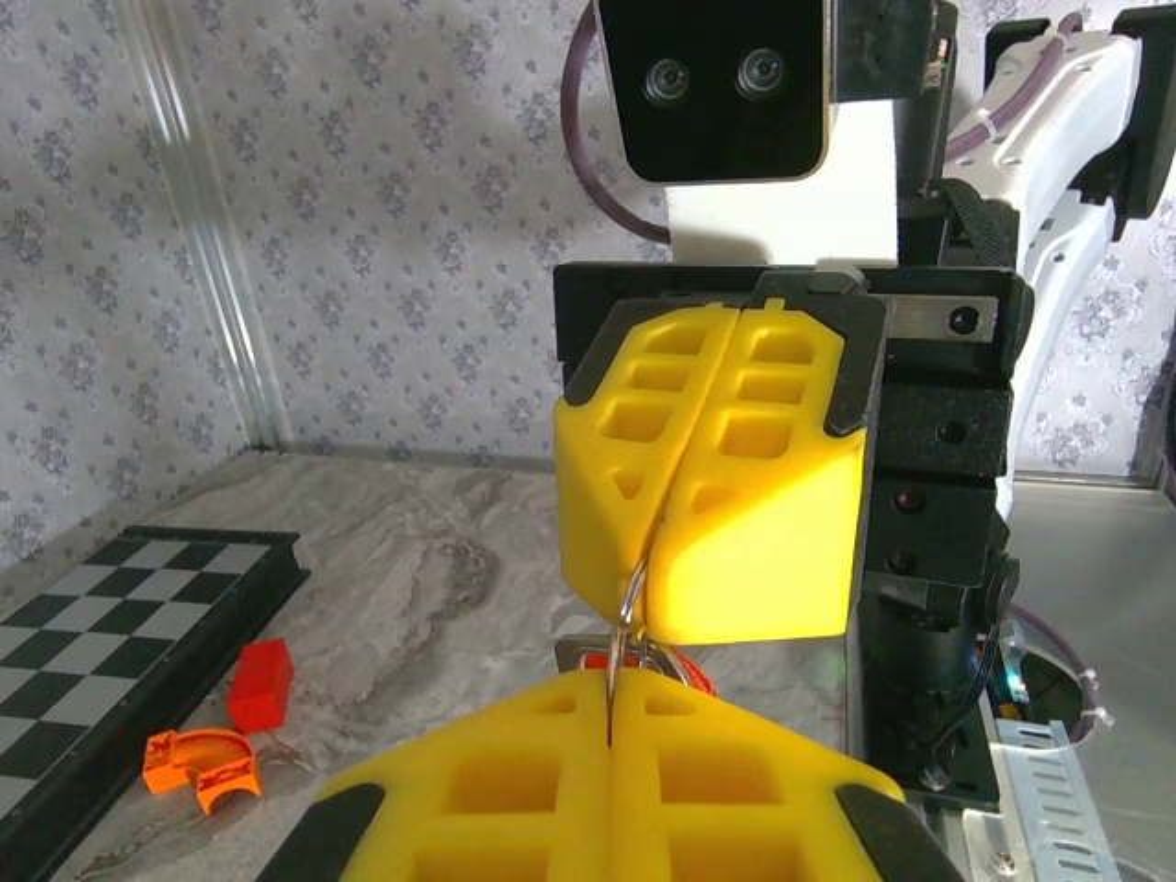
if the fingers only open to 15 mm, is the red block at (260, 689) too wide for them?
Yes.
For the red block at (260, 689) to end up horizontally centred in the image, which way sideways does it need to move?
Right.
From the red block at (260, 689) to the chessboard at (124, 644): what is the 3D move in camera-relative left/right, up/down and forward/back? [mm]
Left: 114 mm, then up: 22 mm, then forward: 32 mm.
